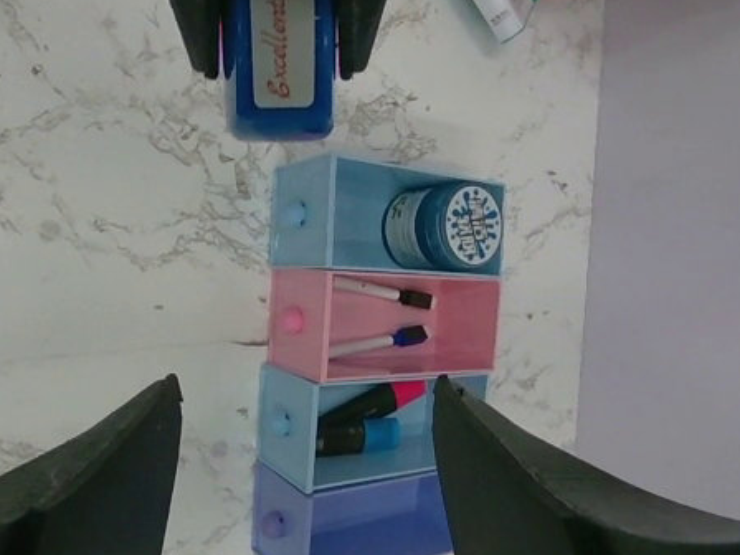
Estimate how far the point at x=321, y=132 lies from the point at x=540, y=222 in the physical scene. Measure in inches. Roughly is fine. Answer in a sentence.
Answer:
A straight line from the point at x=540, y=222 to the point at x=321, y=132 would be 22in long.
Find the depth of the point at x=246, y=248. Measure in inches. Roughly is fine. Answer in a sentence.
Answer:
The point at x=246, y=248 has a depth from the camera of 18in.
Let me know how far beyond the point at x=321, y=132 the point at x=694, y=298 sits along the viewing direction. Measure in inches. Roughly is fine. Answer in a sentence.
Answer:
Behind the point at x=321, y=132, at a greater camera distance, sits the point at x=694, y=298, by 20in.
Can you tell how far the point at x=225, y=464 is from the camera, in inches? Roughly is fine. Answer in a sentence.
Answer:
The camera's distance to the point at x=225, y=464 comes out to 18in.
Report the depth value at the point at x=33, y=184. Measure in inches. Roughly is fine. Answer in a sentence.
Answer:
The camera sees the point at x=33, y=184 at a depth of 15in.
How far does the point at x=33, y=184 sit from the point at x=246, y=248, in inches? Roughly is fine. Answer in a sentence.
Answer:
The Euclidean distance from the point at x=246, y=248 to the point at x=33, y=184 measures 6in.
